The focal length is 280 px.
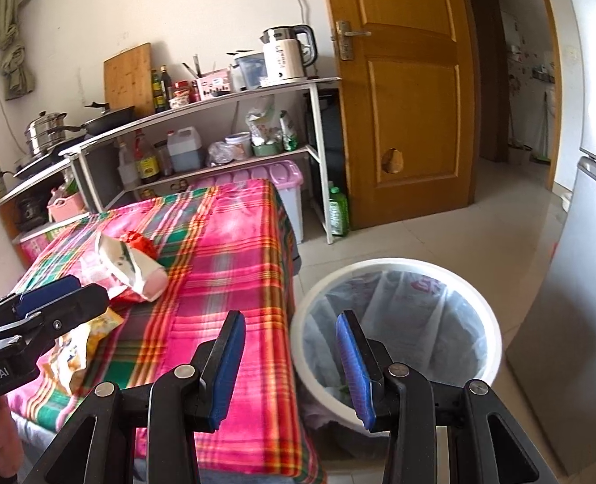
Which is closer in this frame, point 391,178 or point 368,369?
point 368,369

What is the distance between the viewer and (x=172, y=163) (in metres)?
1.246

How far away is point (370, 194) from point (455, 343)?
1020 mm

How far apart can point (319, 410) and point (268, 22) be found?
158.0 centimetres

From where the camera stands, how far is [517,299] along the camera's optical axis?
2.636 ft

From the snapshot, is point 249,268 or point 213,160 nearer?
point 249,268

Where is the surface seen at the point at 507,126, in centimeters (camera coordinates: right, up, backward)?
(208.7, 116.4, -197.3)

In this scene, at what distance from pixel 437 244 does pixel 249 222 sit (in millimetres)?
1036

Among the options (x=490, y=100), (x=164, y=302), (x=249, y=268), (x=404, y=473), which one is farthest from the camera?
(x=490, y=100)

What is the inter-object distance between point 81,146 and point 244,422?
1.206 m

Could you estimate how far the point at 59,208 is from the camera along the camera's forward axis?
2.948 ft

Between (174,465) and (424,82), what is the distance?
139.8 cm

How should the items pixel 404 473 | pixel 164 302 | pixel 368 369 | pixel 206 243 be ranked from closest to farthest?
pixel 404 473 < pixel 368 369 < pixel 164 302 < pixel 206 243

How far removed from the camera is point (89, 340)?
0.205m

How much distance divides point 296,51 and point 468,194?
3.980 ft

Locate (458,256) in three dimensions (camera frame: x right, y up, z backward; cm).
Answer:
(71.8, -5.7, -108.0)

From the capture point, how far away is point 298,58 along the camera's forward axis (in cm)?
85.3

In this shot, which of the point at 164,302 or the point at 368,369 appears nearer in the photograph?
the point at 368,369

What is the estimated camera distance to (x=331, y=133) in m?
1.196

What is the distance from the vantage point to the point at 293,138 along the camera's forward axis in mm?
1280

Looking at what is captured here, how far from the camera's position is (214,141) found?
1351 millimetres

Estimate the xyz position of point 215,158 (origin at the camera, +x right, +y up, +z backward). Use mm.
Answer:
(-398, 408, -1258)

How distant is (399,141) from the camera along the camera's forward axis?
1.153m
